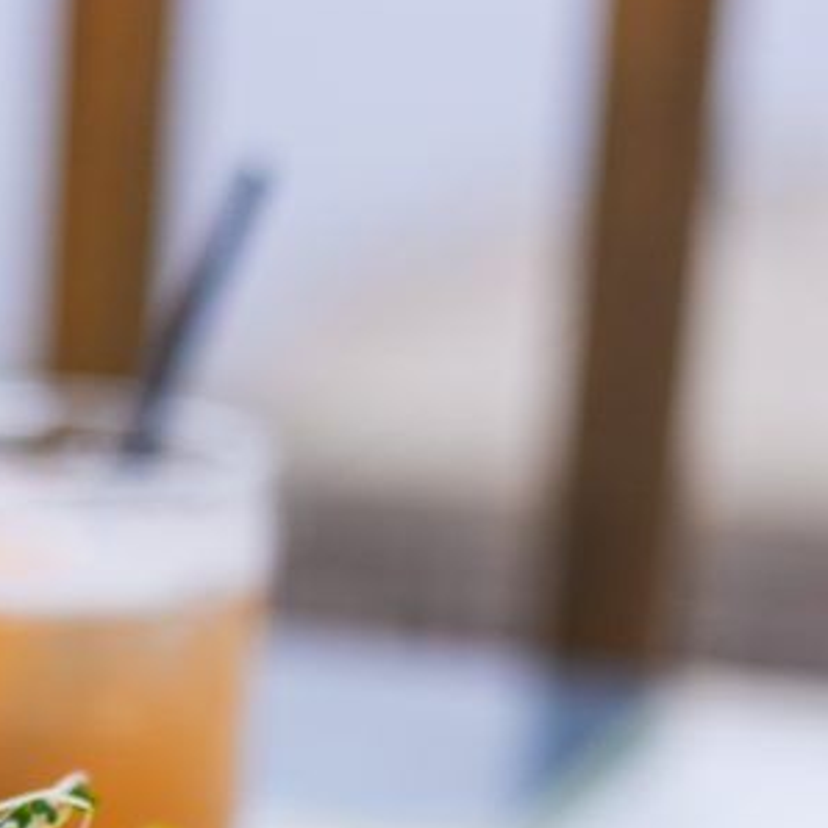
the black straw camera depth (centimetres): 89.9
straight-line distance the blurred glass near [31, 604] to the black straw near [190, 309] (centimetres): 6.4
camera range to the spot at [76, 593] (centimetres): 89.7
depth at the blurred glass near [31, 604] (centimetres): 89.5
sensor-to-spot at [98, 690] distance (centimetres): 90.5
